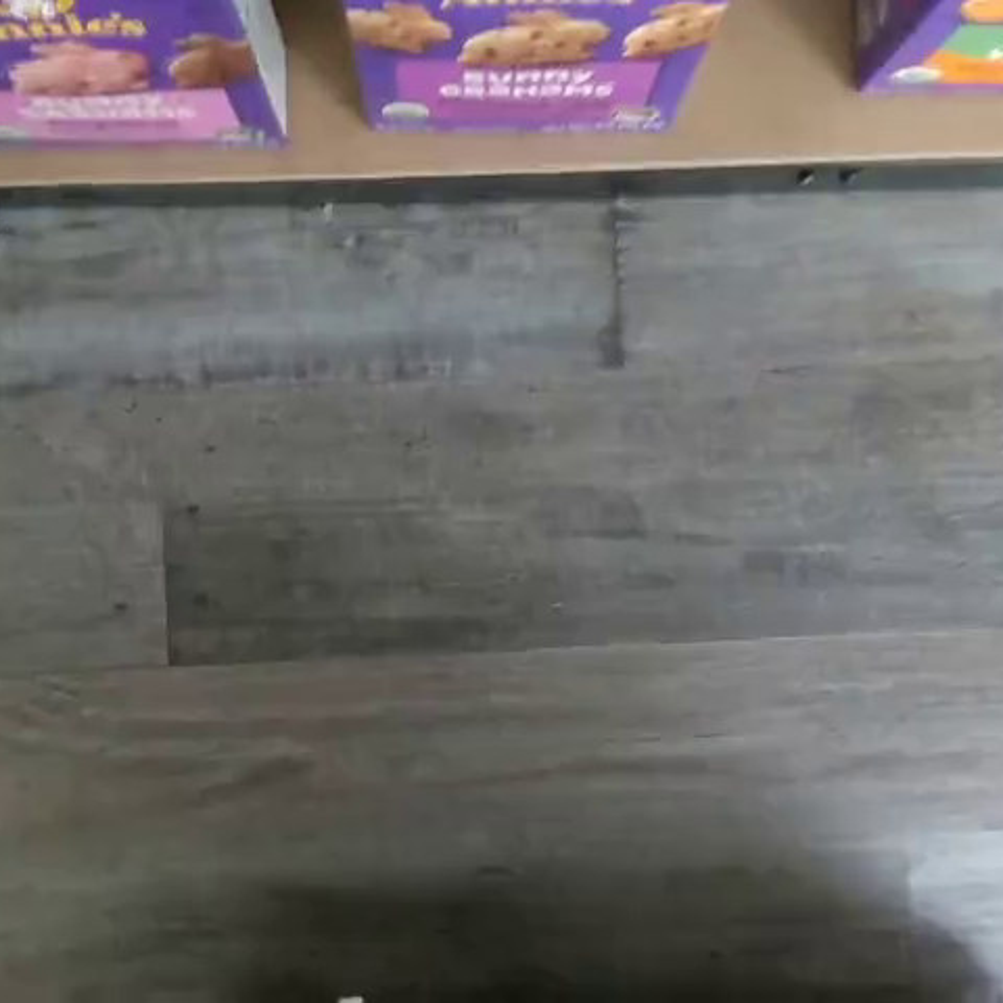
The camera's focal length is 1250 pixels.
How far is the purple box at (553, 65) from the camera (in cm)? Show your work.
Real size ≈ 13.4 cm
Opposite edges: (360, 65), (696, 65)
Size in pixels = 696 − 360 = 336 px
Depth = focal length × real size / size in pixels = 1250 × 13.4 / 336 = 49.9 cm
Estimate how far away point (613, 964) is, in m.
0.63
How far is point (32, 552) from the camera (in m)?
0.65
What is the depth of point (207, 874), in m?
0.64
